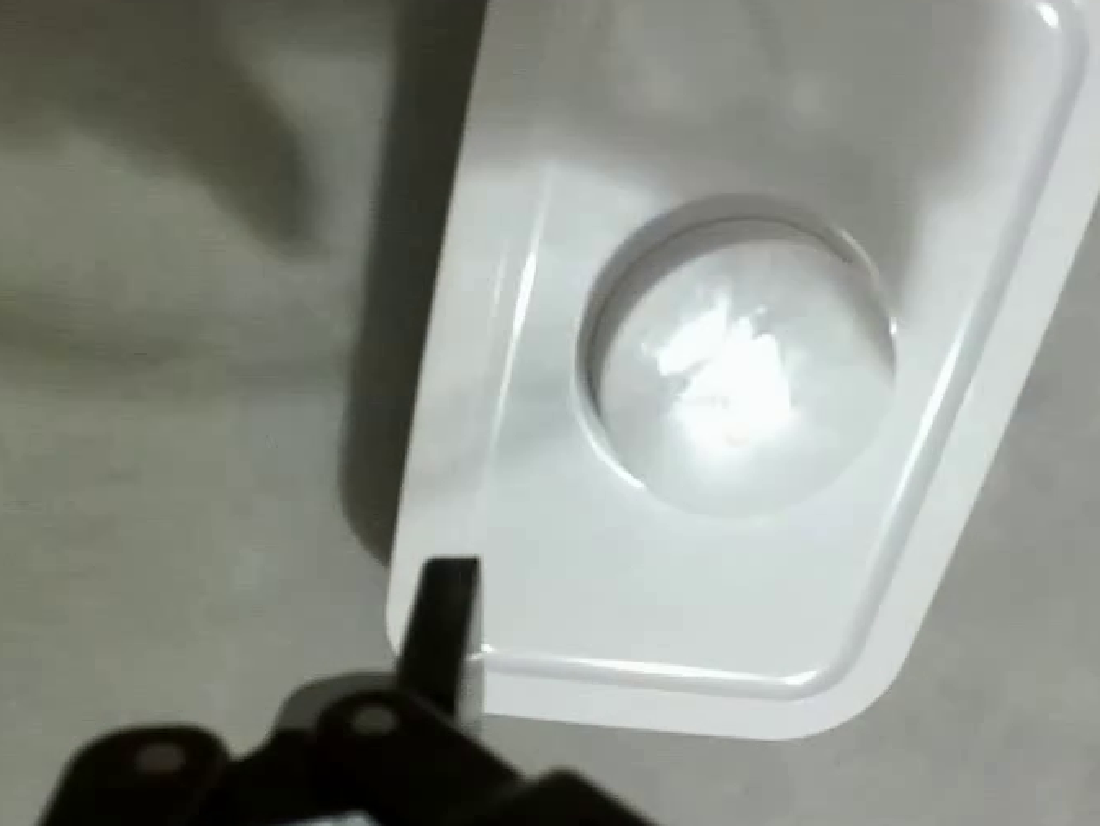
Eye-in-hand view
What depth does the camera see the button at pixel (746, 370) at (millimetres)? Looking through the camera, the button at pixel (746, 370) is about 201 millimetres away.
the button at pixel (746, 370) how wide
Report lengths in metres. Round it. The button at pixel (746, 370) is approximately 0.05 metres in width.
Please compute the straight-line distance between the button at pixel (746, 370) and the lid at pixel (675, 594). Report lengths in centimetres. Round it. The distance from the button at pixel (746, 370) to the lid at pixel (675, 594) is 5 centimetres.
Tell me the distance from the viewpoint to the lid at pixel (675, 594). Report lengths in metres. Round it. The z-distance from the camera to the lid at pixel (675, 594) is 0.23 metres.
